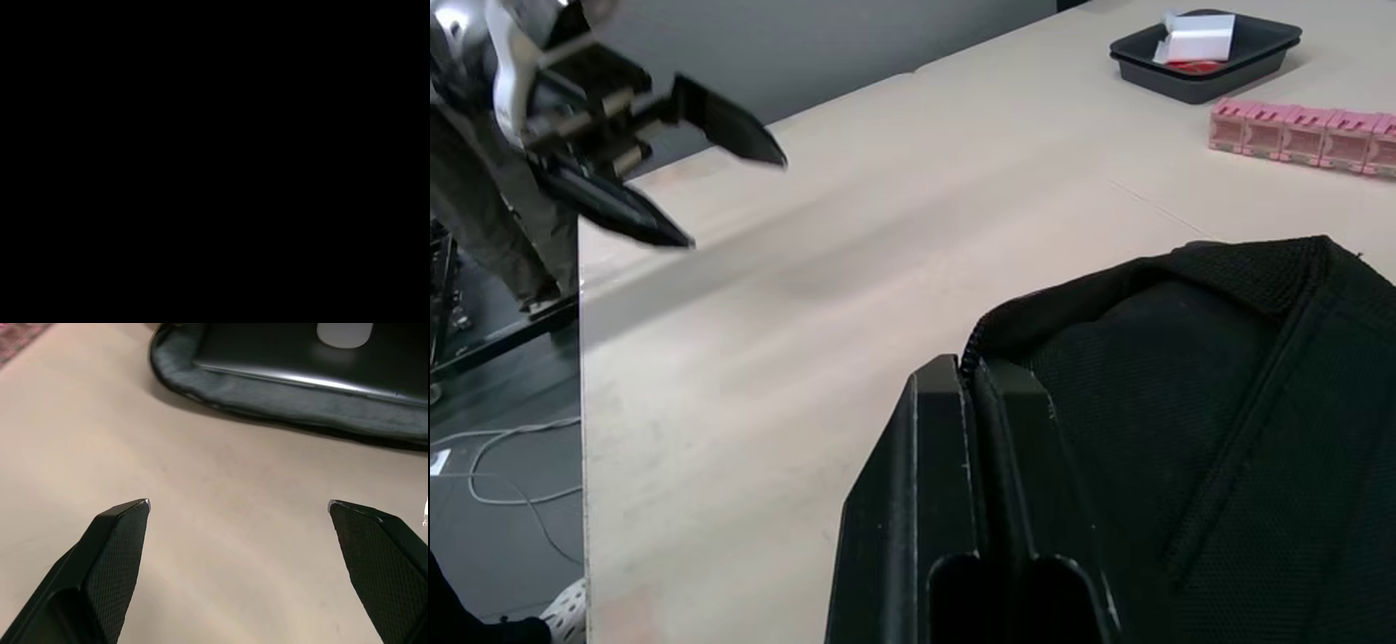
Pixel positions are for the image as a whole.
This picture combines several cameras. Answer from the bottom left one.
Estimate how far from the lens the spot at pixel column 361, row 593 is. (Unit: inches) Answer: approximately 3.2 in
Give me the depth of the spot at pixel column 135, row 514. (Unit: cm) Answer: approximately 8.6 cm
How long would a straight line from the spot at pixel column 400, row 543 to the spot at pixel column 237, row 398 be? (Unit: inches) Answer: approximately 8.6 in
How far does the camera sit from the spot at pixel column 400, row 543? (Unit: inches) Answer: approximately 2.5 in
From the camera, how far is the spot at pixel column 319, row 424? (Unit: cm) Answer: approximately 24.7 cm
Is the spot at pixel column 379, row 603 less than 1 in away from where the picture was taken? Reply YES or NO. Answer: NO
